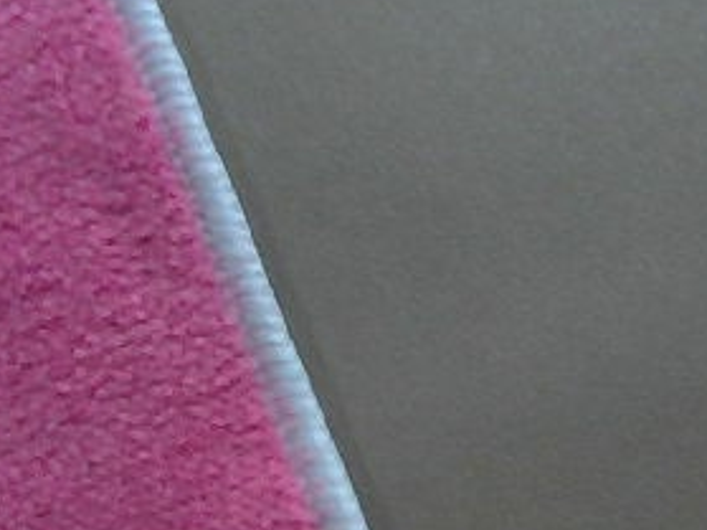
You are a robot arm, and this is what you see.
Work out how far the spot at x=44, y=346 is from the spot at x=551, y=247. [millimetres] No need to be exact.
76 mm.
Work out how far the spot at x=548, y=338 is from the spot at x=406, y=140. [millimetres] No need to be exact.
35 mm.
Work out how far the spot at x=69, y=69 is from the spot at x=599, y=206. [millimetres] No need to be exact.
82 mm.
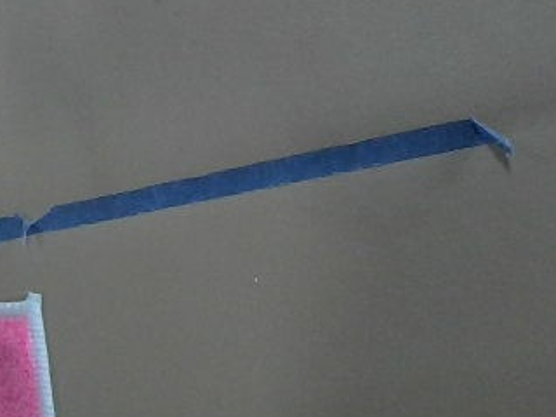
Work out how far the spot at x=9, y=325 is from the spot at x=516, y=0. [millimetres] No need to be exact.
235 mm.
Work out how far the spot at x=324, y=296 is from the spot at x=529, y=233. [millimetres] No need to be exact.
75 mm.
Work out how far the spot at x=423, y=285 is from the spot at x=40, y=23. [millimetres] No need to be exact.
183 mm.
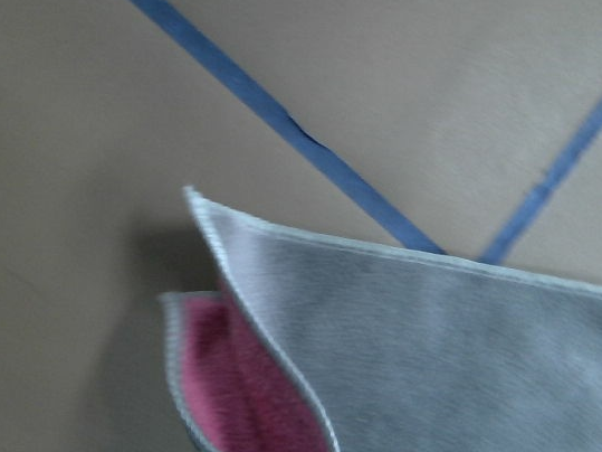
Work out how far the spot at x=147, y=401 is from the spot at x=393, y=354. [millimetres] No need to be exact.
107 mm.
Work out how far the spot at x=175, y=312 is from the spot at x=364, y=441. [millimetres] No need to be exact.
98 mm.
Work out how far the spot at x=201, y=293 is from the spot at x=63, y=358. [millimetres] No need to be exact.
61 mm.
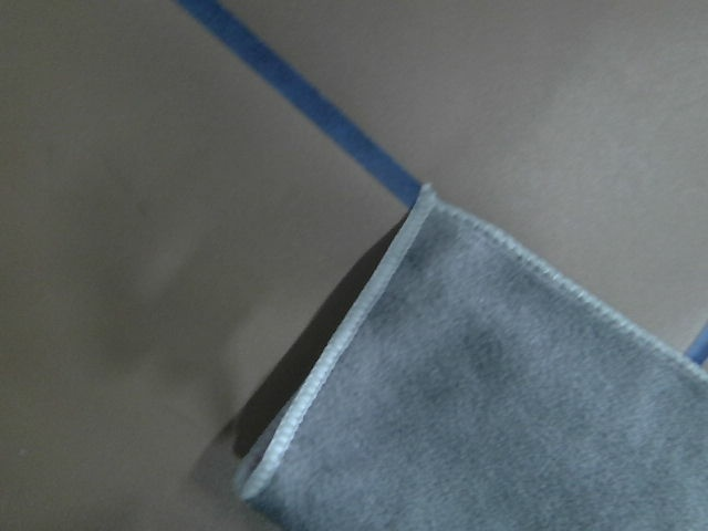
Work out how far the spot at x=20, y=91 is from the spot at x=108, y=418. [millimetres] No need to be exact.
115 mm.
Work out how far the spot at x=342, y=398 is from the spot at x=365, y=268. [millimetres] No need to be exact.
48 mm.
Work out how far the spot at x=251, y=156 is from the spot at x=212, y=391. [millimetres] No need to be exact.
85 mm.
